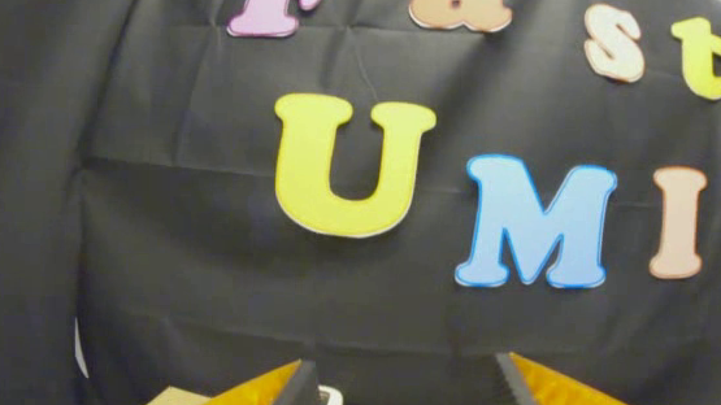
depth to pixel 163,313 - 796 mm
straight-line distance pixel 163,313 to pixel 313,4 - 829 mm
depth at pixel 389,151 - 778 mm
